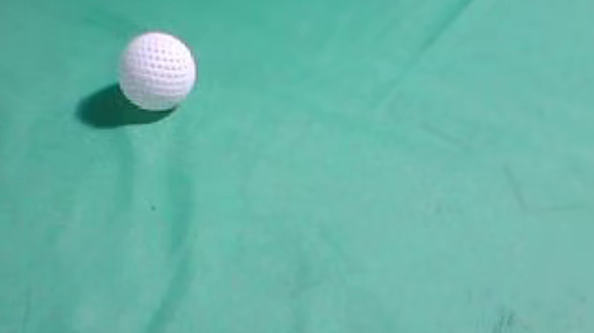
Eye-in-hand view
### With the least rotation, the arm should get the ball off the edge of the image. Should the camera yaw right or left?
right

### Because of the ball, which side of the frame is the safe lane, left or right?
right

